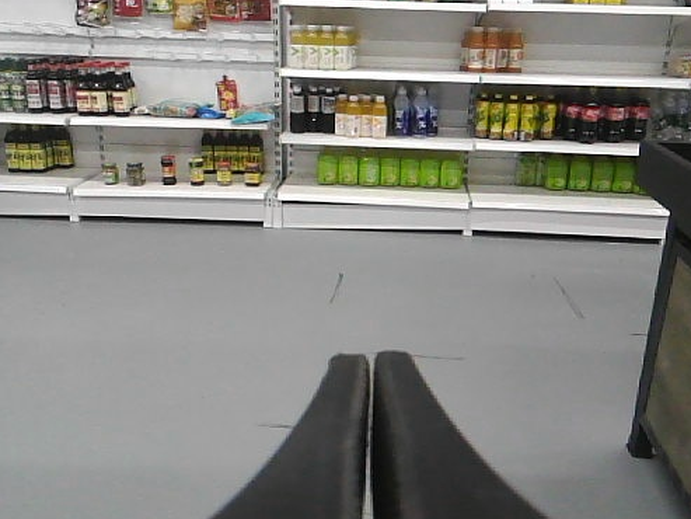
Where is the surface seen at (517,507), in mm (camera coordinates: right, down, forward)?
(20, 29, 83)

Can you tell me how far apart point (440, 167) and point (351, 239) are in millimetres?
581

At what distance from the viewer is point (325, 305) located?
240.3cm

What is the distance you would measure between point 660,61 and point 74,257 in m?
2.60

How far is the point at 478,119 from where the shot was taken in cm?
301.3

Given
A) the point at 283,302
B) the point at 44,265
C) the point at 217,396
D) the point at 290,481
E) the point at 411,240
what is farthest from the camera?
the point at 411,240

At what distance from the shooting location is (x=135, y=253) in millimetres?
2823

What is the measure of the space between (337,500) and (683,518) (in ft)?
5.34

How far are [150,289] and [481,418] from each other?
1302 millimetres

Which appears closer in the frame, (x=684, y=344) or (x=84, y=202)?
(x=684, y=344)

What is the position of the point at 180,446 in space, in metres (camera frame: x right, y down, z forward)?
(-0.385, 0.435, 1.659)

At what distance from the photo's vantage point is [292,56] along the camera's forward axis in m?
2.98

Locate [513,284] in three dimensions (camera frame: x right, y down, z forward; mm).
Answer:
(626, 91, 2579)

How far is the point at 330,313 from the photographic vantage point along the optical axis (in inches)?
92.14

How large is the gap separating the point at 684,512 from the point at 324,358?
39.16 inches

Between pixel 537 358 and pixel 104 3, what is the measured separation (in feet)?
7.90

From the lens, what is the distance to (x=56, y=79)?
3050 millimetres

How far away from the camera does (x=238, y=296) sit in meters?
2.44

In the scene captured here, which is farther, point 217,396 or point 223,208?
point 223,208

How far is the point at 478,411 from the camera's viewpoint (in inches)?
59.39

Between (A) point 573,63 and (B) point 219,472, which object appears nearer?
(B) point 219,472

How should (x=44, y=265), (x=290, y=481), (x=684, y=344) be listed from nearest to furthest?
1. (x=290, y=481)
2. (x=684, y=344)
3. (x=44, y=265)

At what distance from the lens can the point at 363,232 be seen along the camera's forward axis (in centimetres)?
305.8
